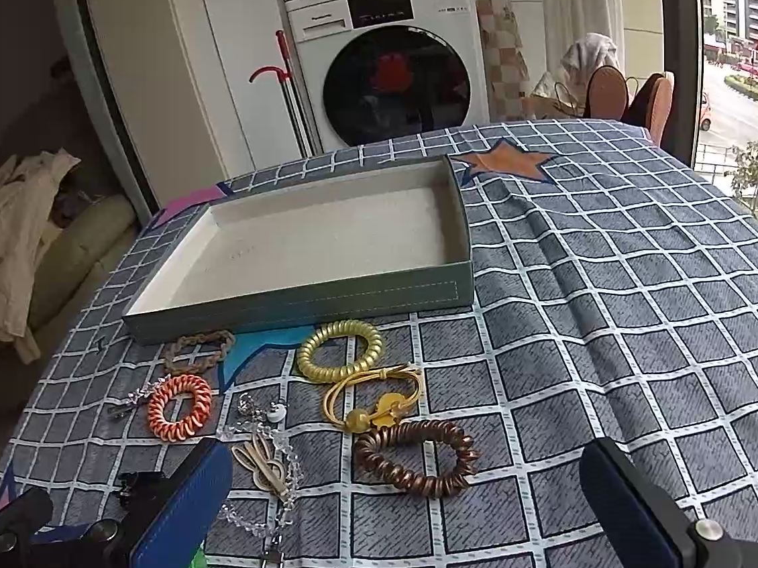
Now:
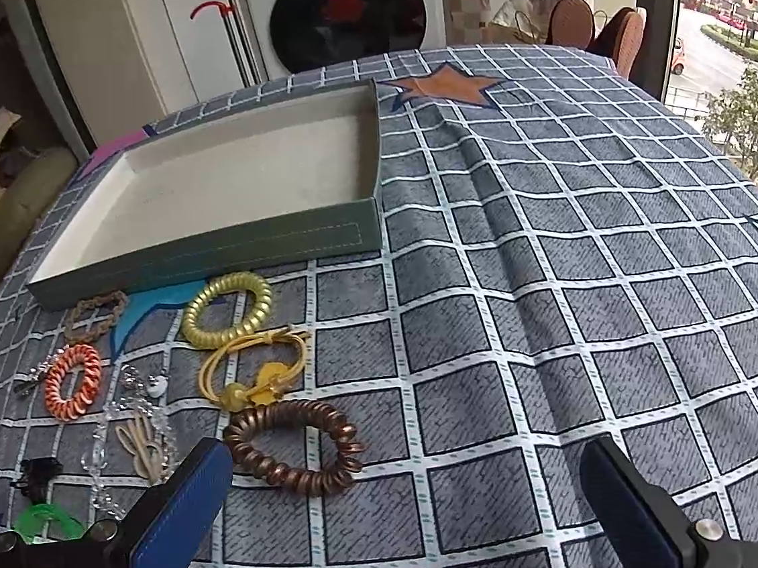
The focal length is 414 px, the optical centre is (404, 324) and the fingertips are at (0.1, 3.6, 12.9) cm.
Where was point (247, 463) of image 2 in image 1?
[379, 471]
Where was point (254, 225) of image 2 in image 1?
[357, 281]
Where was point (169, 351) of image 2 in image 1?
[286, 384]
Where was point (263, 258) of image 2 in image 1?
[368, 309]
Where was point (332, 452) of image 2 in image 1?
[450, 461]
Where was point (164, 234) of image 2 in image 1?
[264, 283]
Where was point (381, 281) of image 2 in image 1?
[475, 331]
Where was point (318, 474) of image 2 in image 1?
[440, 479]
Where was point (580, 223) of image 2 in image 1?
[631, 282]
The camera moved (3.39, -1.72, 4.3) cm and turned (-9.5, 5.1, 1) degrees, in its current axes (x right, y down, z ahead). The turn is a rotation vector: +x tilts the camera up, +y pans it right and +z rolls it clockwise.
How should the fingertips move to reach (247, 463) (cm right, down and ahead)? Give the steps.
Same point in image 1: (379, 471)
Lens distortion: too large to triangulate
Estimated depth ≈ 14.6 cm
Right of the camera ≈ -6.1 cm
Down from the camera ≈ 5.4 cm
Offset = (right, down, depth) − fingertips = (-6.1, 5.4, 14.6) − (0.1, 3.6, 12.9) = (-6.2, 1.8, 1.7) cm
Would the fingertips close on that exact spot? no
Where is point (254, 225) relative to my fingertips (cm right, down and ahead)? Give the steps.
Same point in image 1: (357, 281)
Lens distortion: too large to triangulate
Estimated depth ≈ 20.8 cm
Right of the camera ≈ -8.1 cm
Down from the camera ≈ -5.3 cm
Offset = (right, down, depth) − fingertips = (-8.1, -5.3, 20.8) − (0.1, 3.6, 12.9) = (-8.2, -8.9, 7.9) cm
Would the fingertips close on that exact spot? no
